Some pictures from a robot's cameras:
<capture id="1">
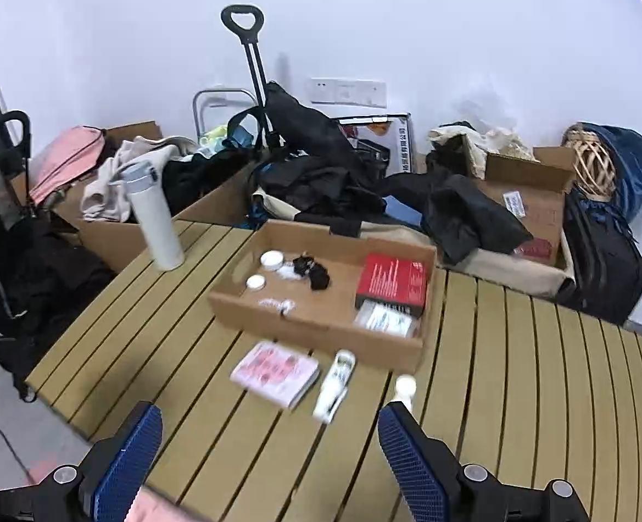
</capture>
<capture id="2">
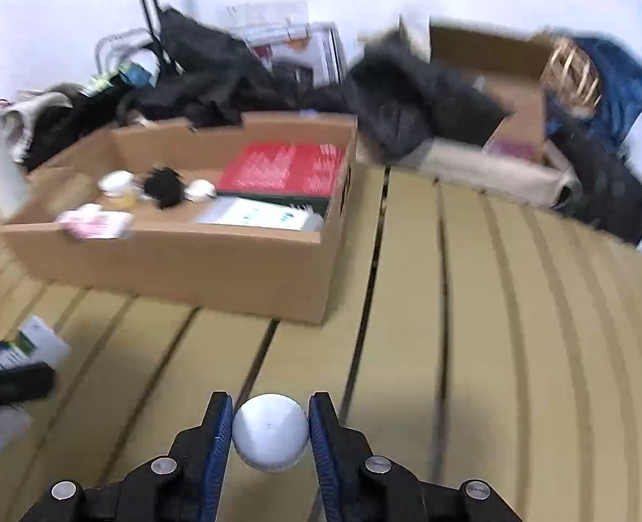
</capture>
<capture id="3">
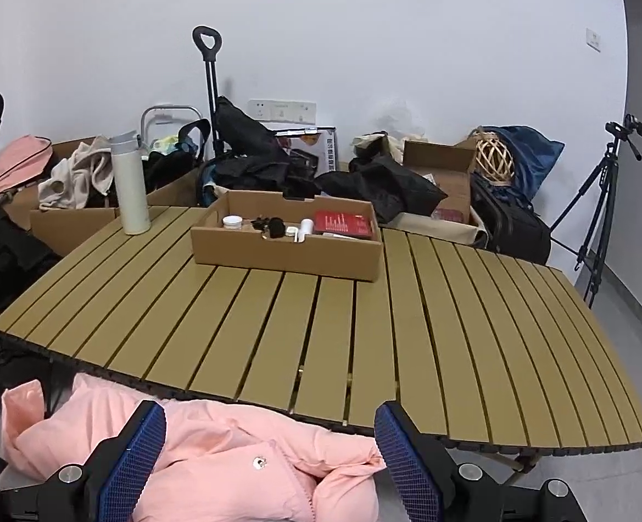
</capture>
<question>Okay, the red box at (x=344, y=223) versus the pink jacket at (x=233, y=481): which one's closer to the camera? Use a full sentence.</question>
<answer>Comparing how far the red box at (x=344, y=223) and the pink jacket at (x=233, y=481) are from the camera, the nearer is the pink jacket.</answer>
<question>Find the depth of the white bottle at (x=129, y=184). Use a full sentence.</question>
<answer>In camera coordinates, the white bottle at (x=129, y=184) has a depth of 60.0cm.</answer>
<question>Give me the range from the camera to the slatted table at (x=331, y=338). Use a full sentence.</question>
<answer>The distance between the camera and the slatted table at (x=331, y=338) comes out to 43.5cm.</answer>
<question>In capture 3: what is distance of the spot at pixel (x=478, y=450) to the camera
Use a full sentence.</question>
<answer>The spot at pixel (x=478, y=450) is at a depth of 31.2cm.</answer>
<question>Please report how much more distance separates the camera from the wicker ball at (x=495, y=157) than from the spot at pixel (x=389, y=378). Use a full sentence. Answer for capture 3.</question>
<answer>How much farther the wicker ball at (x=495, y=157) is than the spot at pixel (x=389, y=378) from the camera: 65.9cm.</answer>
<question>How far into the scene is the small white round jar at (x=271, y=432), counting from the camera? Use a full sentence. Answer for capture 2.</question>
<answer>Seen from the camera, the small white round jar at (x=271, y=432) lies at a depth of 10.3cm.</answer>
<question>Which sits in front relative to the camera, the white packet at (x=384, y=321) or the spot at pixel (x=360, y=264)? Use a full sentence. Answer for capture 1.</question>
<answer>In the comparison between the white packet at (x=384, y=321) and the spot at pixel (x=360, y=264), the closer to the camera is the white packet at (x=384, y=321).</answer>
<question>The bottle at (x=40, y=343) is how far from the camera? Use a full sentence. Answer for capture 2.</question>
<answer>Seen from the camera, the bottle at (x=40, y=343) lies at a depth of 11.3cm.</answer>
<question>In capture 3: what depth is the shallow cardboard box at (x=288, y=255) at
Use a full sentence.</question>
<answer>The shallow cardboard box at (x=288, y=255) is at a depth of 54.7cm.</answer>
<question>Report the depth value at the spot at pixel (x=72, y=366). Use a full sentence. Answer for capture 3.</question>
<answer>From the lens, the spot at pixel (x=72, y=366) is about 34.0cm away.</answer>
